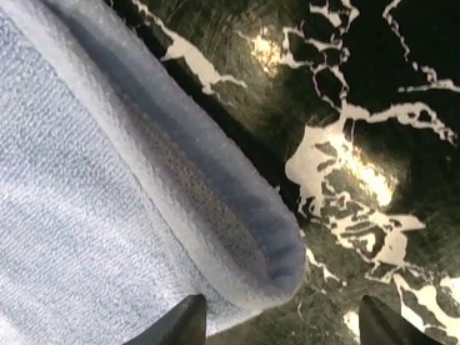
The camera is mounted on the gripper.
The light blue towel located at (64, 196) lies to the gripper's left.
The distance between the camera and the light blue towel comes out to 0.150 meters.
